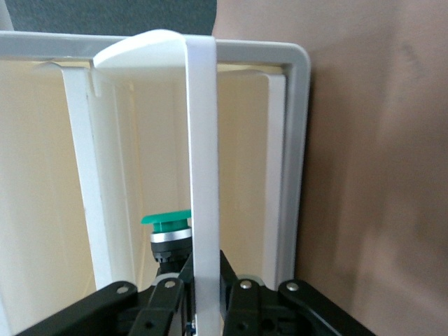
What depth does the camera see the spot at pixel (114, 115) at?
It's 21.6 cm away.
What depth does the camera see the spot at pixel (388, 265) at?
It's 13.8 cm away.
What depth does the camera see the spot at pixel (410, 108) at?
It's 12.3 cm away.
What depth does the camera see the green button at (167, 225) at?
It's 18.1 cm away.
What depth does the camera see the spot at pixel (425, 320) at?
It's 11.9 cm away.
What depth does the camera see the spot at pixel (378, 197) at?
It's 14.3 cm away.
